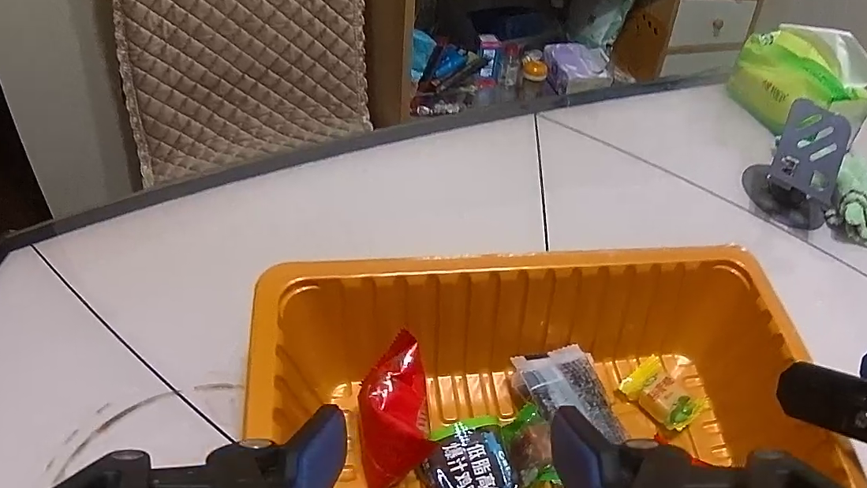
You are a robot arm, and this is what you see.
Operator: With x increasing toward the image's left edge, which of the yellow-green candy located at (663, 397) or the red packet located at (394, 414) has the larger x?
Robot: the red packet
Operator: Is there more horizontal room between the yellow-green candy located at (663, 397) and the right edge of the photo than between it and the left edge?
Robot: no
